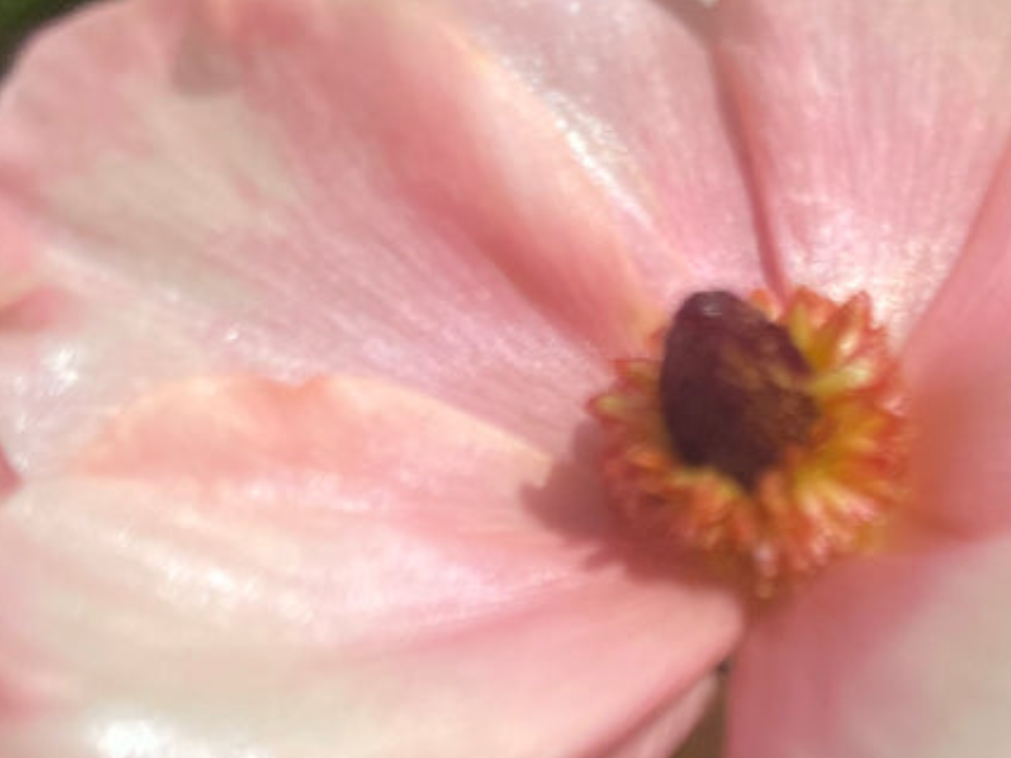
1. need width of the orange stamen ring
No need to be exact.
Just about 15 mm.
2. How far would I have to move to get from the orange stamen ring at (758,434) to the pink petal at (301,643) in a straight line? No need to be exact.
It's about 24 mm.
